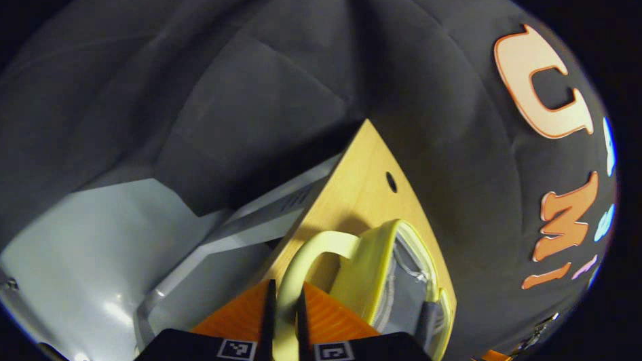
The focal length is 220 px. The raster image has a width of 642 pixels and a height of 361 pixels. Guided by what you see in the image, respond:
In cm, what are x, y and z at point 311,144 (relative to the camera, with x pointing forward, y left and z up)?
(65.4, 2.6, 12.3)

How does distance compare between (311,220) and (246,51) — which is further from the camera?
(246,51)

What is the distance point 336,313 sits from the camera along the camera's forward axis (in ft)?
0.315

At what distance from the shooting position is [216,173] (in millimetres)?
704

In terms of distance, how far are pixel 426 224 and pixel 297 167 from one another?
493mm

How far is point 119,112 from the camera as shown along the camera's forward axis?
33.1 centimetres

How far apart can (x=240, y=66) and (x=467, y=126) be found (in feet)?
1.944

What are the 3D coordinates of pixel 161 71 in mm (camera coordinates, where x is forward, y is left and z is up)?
(326, 339, 287)

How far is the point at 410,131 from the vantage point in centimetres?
54.5

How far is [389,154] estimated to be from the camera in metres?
0.602

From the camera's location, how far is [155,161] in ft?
2.161

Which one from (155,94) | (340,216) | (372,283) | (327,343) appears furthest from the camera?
(155,94)

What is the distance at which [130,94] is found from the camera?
0.315 m

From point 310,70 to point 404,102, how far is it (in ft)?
0.833

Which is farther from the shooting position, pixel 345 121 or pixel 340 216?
pixel 345 121

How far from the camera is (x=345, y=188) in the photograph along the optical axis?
31.6cm

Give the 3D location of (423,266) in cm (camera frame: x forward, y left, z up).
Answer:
(30.9, -17.8, -15.7)

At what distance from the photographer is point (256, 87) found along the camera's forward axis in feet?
1.652

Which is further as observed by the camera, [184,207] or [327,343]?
[184,207]

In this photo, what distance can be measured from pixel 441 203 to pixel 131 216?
1151 millimetres

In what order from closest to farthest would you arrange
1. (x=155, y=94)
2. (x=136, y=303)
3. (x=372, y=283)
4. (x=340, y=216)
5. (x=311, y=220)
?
(x=372, y=283), (x=311, y=220), (x=340, y=216), (x=155, y=94), (x=136, y=303)

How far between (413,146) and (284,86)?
1.294 feet

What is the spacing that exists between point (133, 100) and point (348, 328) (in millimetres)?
603
